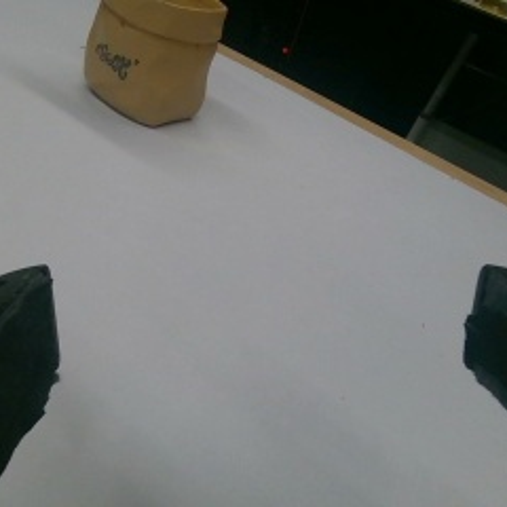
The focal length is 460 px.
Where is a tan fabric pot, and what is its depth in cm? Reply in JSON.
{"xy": [151, 58], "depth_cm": 27.5}
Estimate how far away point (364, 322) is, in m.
0.215
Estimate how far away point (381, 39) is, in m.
1.575
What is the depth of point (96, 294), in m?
0.183
